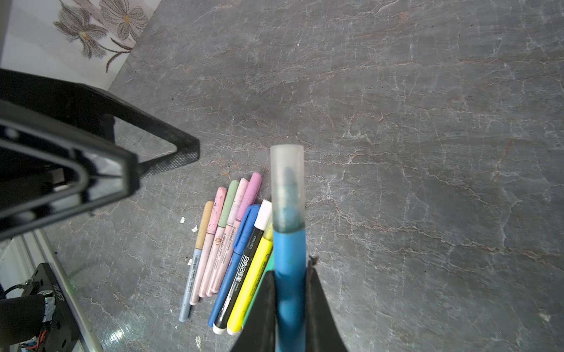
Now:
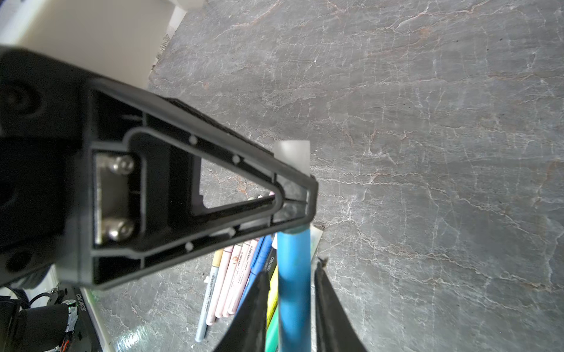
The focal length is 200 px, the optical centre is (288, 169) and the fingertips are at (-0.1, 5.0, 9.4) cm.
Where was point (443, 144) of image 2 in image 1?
[416, 125]
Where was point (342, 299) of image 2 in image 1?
[321, 272]
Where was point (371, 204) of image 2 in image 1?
[349, 183]
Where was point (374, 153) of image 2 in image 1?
[353, 134]
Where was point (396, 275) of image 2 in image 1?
[371, 247]
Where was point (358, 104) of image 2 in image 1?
[339, 87]
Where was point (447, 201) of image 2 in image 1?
[419, 177]
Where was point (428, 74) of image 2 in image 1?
[404, 58]
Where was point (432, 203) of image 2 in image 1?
[405, 180]
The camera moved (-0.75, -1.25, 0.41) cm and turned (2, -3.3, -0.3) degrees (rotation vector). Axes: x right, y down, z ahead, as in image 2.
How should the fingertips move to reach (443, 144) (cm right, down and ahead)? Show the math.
Match in image 1: (416, 125)
Lens distortion: small, but non-square pixels can throw off triangulation
Depth ≈ 19.9 cm
Right of the camera ≈ 15.3 cm
Down from the camera ≈ -2.3 cm
From the fingertips = (right, down, depth) - fingertips = (15.3, -2.3, 19.9) - (-0.1, 5.0, 9.4) = (15.4, -7.3, 10.5) cm
Between the fingers? no
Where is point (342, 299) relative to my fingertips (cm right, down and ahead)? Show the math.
Match in image 1: (321, 272)
Lens distortion: small, but non-square pixels can throw off triangulation
Depth ≈ 19.4 cm
Right of the camera ≈ 5.2 cm
Down from the camera ≈ 11.8 cm
From the fingertips = (right, down, depth) - fingertips = (5.2, 11.8, 19.4) - (-0.1, 5.0, 9.4) = (5.3, 6.8, 10.0) cm
Between the fingers? no
